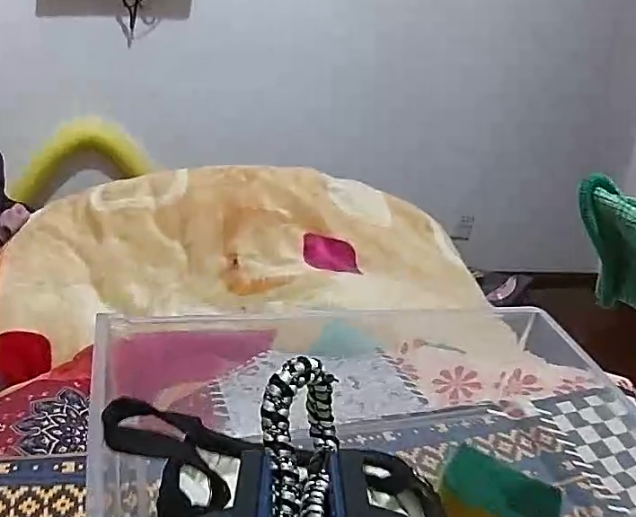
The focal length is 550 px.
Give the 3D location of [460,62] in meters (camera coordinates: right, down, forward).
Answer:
(0.459, -0.647, 1.681)

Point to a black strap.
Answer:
[160,432]

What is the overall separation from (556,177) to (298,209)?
155.8 centimetres

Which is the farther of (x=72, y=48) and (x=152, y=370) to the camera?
(x=72, y=48)

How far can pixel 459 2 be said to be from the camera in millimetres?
1588

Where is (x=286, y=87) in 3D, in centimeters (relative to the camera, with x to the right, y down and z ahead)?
(-8.9, -49.7, 154.6)

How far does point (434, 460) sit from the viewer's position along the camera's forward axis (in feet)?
0.963

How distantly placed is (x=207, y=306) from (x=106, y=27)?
39.98 inches

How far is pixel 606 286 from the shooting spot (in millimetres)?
183

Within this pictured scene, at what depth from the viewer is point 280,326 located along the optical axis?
10.81 inches

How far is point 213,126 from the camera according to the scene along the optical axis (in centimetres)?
152.4

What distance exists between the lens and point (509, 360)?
33.3 cm

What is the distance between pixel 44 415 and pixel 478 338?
0.986 ft

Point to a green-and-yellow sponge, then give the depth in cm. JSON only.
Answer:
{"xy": [499, 499], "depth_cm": 23.3}

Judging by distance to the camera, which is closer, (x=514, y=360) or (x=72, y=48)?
(x=514, y=360)

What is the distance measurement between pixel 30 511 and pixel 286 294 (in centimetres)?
46.6

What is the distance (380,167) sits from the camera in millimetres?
1763

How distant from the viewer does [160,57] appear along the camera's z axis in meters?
1.388

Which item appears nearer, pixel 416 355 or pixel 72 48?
pixel 416 355
